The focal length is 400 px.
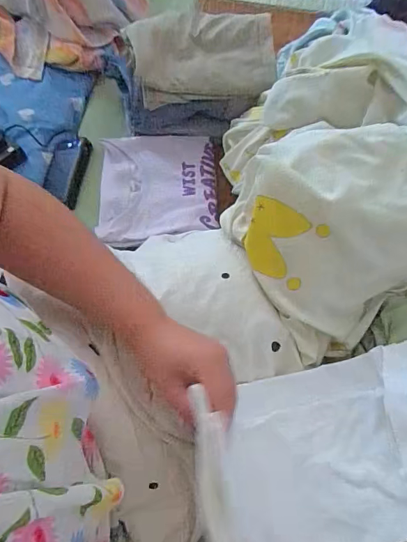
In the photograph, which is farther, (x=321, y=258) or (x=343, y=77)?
(x=343, y=77)

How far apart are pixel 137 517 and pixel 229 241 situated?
0.309 metres

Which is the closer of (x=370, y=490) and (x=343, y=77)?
(x=370, y=490)

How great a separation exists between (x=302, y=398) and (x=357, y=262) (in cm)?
16.9

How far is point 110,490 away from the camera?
10.89 inches

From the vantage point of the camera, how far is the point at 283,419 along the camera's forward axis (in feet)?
1.438

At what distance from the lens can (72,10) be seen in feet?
2.774

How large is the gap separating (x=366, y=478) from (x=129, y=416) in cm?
26.3

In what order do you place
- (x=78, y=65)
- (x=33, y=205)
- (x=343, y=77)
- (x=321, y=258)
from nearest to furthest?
(x=33, y=205)
(x=321, y=258)
(x=343, y=77)
(x=78, y=65)

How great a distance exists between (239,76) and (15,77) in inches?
19.27

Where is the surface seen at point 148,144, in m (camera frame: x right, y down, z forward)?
(-0.105, -0.243, 0.777)

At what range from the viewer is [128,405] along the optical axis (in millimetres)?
372

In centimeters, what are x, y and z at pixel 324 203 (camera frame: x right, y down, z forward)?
(13.1, -7.2, 42.8)

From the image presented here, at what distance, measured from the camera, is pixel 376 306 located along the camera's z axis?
19.93 inches

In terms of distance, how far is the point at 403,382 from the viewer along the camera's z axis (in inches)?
16.86

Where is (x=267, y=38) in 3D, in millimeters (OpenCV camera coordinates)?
(118, -418, 728)

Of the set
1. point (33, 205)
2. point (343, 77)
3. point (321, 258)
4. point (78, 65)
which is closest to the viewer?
point (33, 205)

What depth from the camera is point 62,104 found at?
2.716ft

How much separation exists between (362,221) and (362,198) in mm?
24

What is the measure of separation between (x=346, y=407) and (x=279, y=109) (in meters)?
0.436

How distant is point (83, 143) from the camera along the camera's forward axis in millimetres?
797

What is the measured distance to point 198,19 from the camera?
758 millimetres
